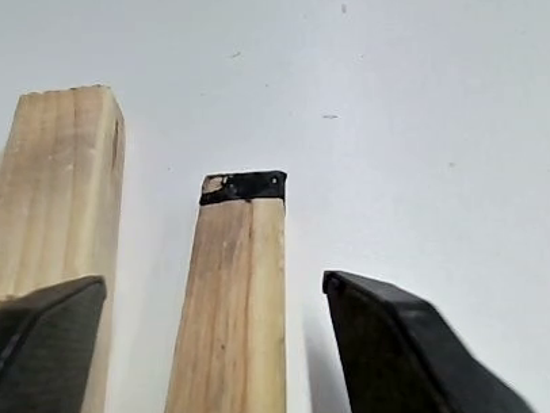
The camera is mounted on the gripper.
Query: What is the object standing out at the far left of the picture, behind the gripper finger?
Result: a wooden bar
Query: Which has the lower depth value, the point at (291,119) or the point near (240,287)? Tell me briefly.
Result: Closer: the point near (240,287)
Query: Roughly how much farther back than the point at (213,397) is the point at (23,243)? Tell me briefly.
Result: 0.024 m farther.
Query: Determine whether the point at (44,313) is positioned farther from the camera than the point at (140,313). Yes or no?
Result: No.
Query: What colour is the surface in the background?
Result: white or pale grey
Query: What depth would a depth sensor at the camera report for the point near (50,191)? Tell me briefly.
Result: Depth: 0.117 m.
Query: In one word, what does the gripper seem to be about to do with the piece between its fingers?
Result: Grasping
